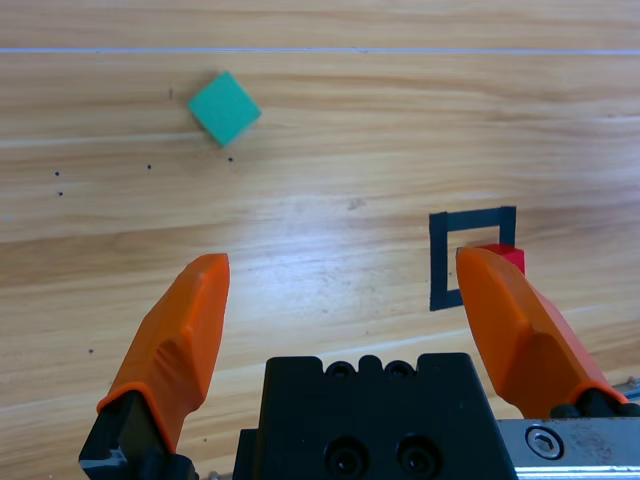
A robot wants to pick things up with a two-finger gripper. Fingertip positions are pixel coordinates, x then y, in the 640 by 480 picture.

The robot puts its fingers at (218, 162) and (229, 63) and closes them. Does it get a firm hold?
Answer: Yes

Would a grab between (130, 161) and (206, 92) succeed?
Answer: No

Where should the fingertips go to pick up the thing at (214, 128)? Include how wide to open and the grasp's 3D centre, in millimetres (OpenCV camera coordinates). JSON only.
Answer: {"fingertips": [[196, 139], [253, 90]], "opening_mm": 62, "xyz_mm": [-78, -105, 323]}

